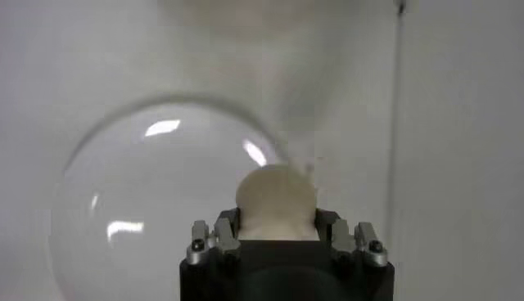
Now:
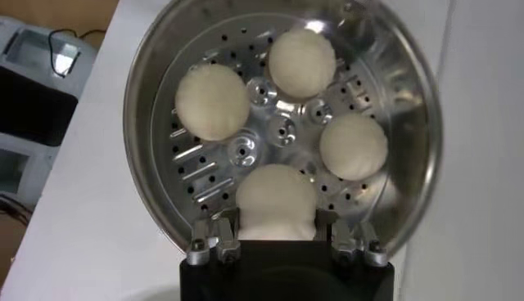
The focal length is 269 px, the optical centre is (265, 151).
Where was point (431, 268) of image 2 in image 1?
[431, 45]
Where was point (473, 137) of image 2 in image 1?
out of view
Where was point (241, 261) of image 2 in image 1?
on the gripper
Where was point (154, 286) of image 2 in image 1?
[144, 87]
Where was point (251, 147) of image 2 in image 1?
out of view
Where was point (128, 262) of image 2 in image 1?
[109, 63]
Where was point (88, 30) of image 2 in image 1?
out of view
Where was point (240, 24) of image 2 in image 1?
out of view
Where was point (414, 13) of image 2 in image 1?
out of view
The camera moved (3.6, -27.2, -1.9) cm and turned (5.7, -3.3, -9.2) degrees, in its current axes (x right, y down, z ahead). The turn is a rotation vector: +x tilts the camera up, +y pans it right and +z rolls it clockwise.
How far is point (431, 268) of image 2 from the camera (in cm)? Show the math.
Same point in image 1: (431, 45)
Lens distortion: small
With the camera's turn undone = (431, 45) rotated by (-5.7, 3.3, 9.2) degrees = (461, 100)
Disparity in y = 100 - 268 = -168 px
Pixels from centre = 100 - 151 = -51 px
Depth = (focal length * move down - pixels from centre * move ahead) / disparity = (269 * (-27.2) - (-51) * (-1.9)) / (-168) = (-7316.8 - 96.9) / (-168) = -7413.7 / (-168) = 44.1 cm
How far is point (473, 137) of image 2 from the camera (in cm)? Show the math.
Same point in image 1: out of view, so can't triangulate
Depth by eye: about 45.4 cm
